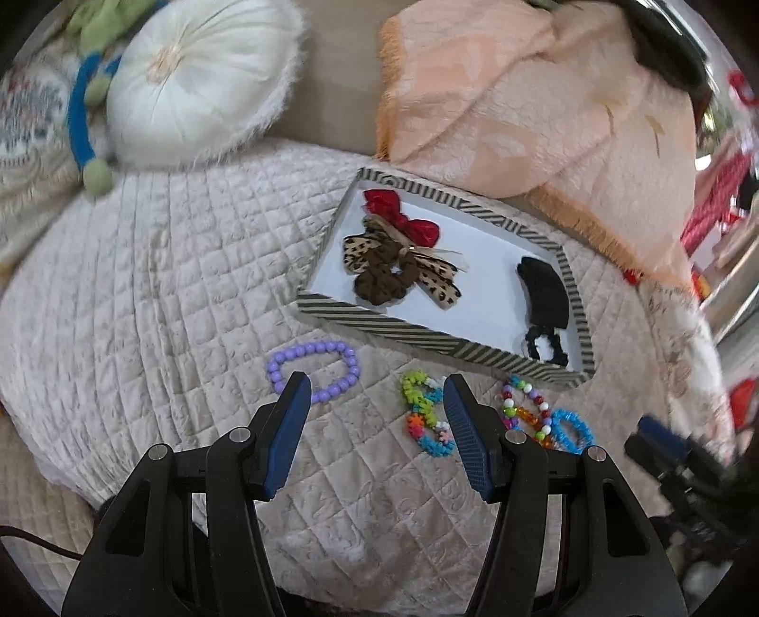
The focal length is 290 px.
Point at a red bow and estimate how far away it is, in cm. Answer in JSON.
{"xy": [383, 202], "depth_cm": 31.5}
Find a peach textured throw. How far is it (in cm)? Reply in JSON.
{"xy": [504, 97], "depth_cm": 34.8}
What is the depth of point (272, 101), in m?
0.33
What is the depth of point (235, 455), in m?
0.07
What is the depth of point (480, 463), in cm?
7.0
